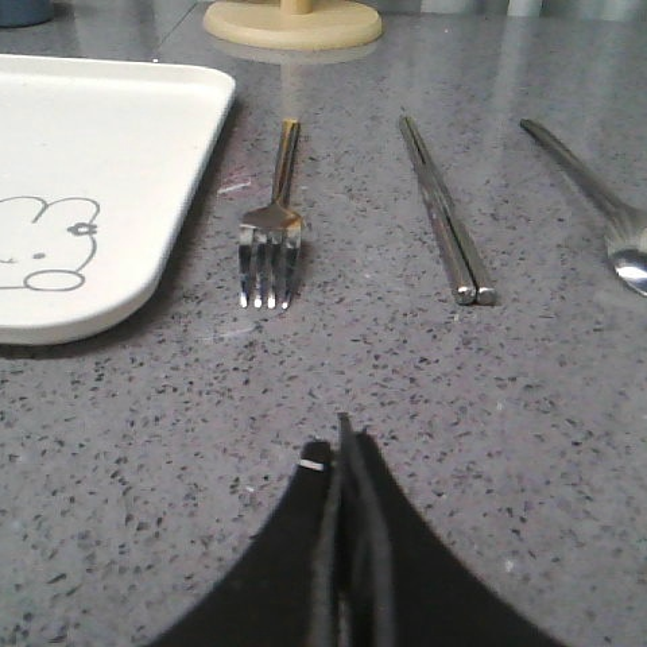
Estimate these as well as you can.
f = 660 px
Input: Sighting down the gripper, is the fork at [270, 229] within 4.7 cm of that line?
[A] Yes [B] No
Output: A
Input: For a straight-on approach to the tray at [39, 189], what lateral and vertical repositioning does the gripper need first?
[A] right by 13.3 cm; up by 1.6 cm [B] left by 13.3 cm; up by 1.6 cm
Output: B
Input: From the gripper's perspective, how far above or below its aim is the spoon at [631, 229]?
Output: up by 0.3 cm
